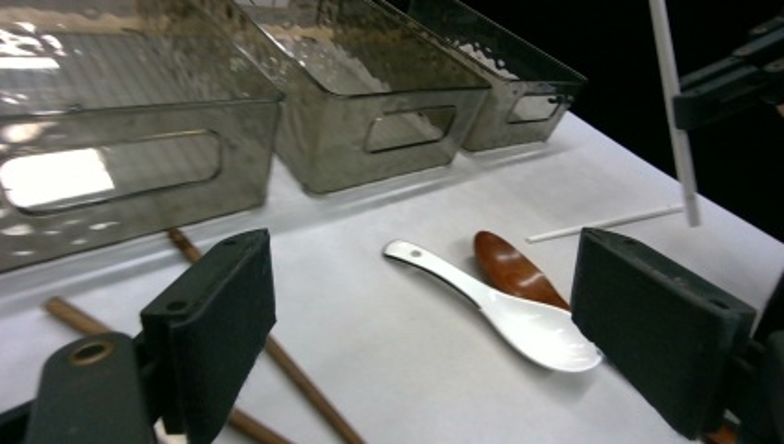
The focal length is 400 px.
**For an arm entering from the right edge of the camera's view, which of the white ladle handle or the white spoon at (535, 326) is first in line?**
the white spoon

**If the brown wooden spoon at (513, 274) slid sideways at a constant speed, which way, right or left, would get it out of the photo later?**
left

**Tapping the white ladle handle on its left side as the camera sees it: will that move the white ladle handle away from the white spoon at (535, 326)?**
no

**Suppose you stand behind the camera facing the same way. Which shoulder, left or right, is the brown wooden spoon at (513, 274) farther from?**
left

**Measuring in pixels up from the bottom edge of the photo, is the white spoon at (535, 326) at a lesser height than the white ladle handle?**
yes

